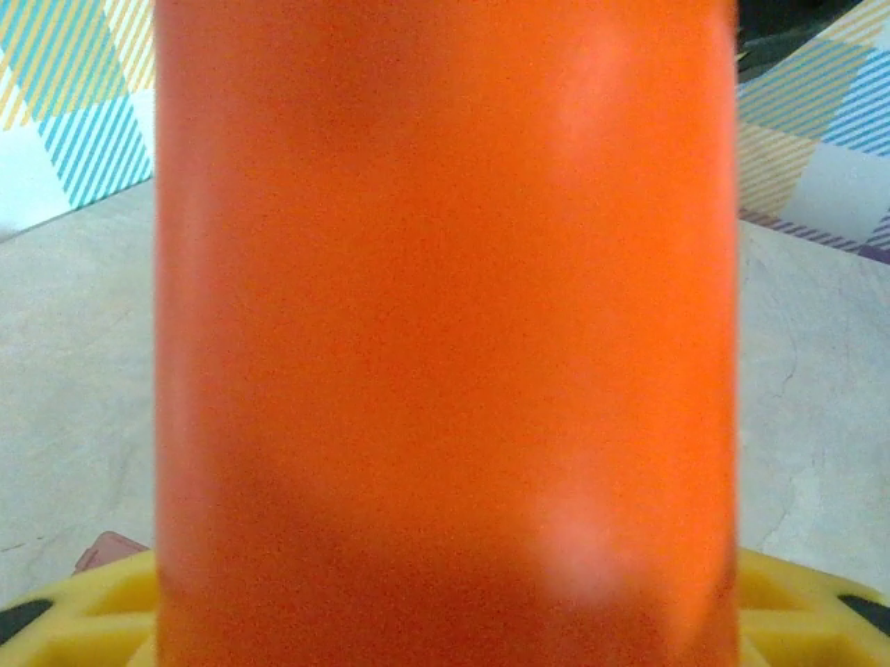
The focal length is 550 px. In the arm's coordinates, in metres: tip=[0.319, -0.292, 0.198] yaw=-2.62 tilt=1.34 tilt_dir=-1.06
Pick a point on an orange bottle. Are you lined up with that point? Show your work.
Orange bottle: pixel (447, 235)
Spot straight below the gripper: (441, 541)
Offset right in the picture ≈ -0.004 m
Offset up in the picture ≈ -0.006 m (as if seen from straight overhead; perspective puts the point's pixel above the landing spot)
Picture right, in the arm's axes = (cos(yaw), sin(yaw)) = (cos(-2.62), sin(-2.62)) = (-0.867, -0.498)
Picture up, in the arm's axes = (-sin(yaw), cos(yaw)) = (0.498, -0.867)
Move = offset right × picture right + offset up × picture up = -0.004 × (-0.867, -0.498) + (-0.006) × (0.498, -0.867) = (0.000, 0.007) m
Target = tip + move = (0.319, -0.292) + (0.000, 0.007) = (0.319, -0.285) m
Distance to move = √(0.000² + 0.007²) = 0.007 m
Lined up (within 0.02 m)? 0.007 < 0.02, so yes
